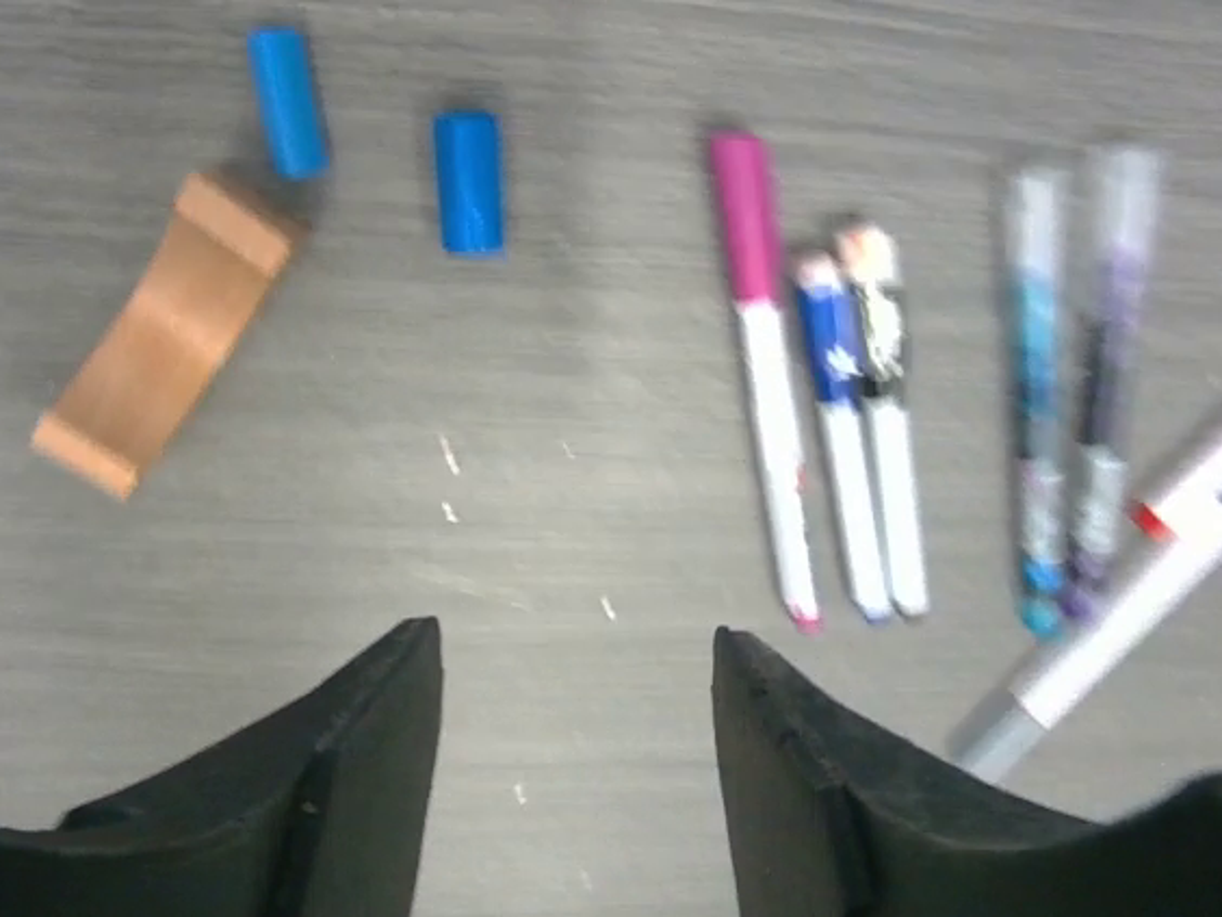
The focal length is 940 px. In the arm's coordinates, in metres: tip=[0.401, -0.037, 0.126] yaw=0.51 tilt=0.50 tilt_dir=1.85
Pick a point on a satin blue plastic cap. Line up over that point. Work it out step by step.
Satin blue plastic cap: at (464, 131)
Spot straight below the gripper: (528, 431)
Gap right in the picture ~ -0.013 m
Gap up in the picture ~ 0.076 m
Picture right, in the arm's axes = (cos(yaw), sin(yaw)) = (cos(0.51), sin(0.51)) = (0.873, 0.488)
Picture up, in the arm's axes = (-sin(yaw), cos(yaw)) = (-0.488, 0.873)
Move = gap right * picture right + gap up * picture up = -0.013 * (0.873, 0.488) + 0.076 * (-0.488, 0.873) = (-0.048, 0.060) m
Goal = tip + move = (0.401, -0.037) + (-0.048, 0.060) = (0.353, 0.023) m
Distance to move = sqrt((-0.048)**2 + 0.060**2) = 0.077 m
Lined up before moving (within 0.02 m)? 0.077 >= 0.02, so no
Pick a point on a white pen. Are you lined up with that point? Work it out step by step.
White pen: at (828, 308)
Spot straight below the gripper: (528, 431)
Gap right in the picture ~ 0.076 m
Gap up in the picture ~ 0.034 m
Picture right, in the arm's axes = (cos(yaw), sin(yaw)) = (cos(0.51), sin(0.51)) = (0.873, 0.488)
Picture up, in the arm's axes = (-sin(yaw), cos(yaw)) = (-0.488, 0.873)
Move = gap right * picture right + gap up * picture up = 0.076 * (0.873, 0.488) + 0.034 * (-0.488, 0.873) = (0.050, 0.067) m
Goal = tip + move = (0.401, -0.037) + (0.050, 0.067) = (0.451, 0.030) m
Distance to move = sqrt(0.050**2 + 0.067**2) = 0.084 m
Lined up (within 0.02 m)? 0.084 >= 0.02, so no
